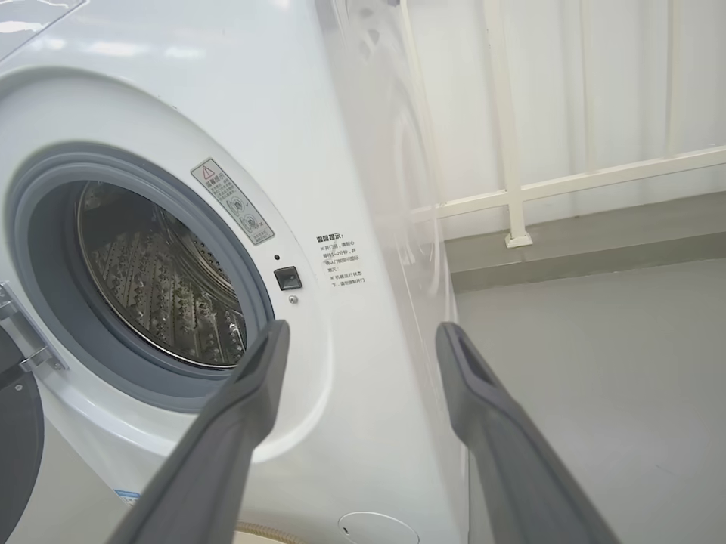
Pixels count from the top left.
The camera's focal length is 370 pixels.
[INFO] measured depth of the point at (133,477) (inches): 22
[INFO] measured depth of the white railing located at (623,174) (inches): 38
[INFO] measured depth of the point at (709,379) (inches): 25
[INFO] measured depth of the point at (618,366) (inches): 28
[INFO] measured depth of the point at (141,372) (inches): 19
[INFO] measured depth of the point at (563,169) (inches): 40
